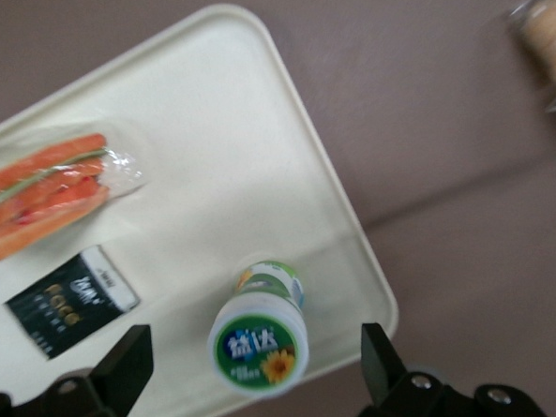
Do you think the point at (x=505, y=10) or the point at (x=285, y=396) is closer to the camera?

The point at (x=505, y=10).

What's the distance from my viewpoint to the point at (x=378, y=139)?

Approx. 25.2 cm.

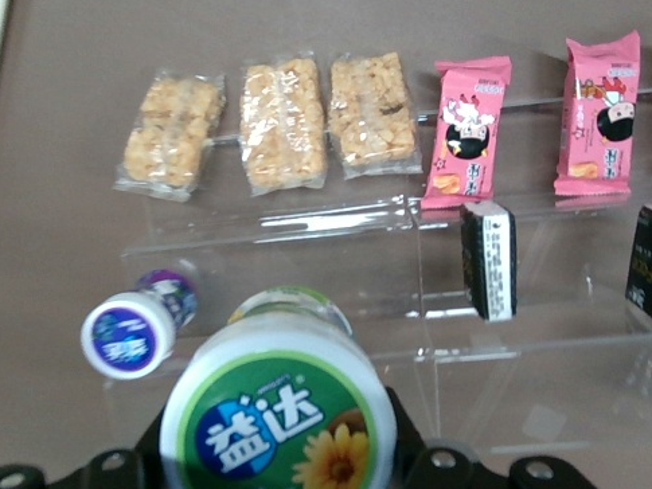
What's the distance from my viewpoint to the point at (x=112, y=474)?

Approx. 10.2 cm.

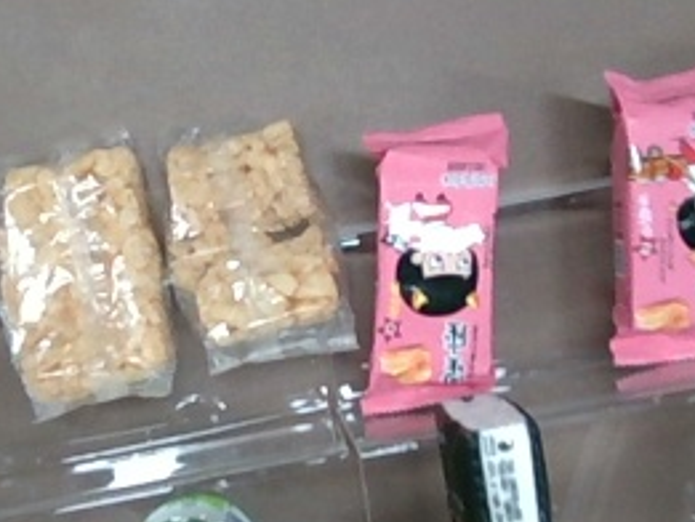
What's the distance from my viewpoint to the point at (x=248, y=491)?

Approx. 48.4 cm.

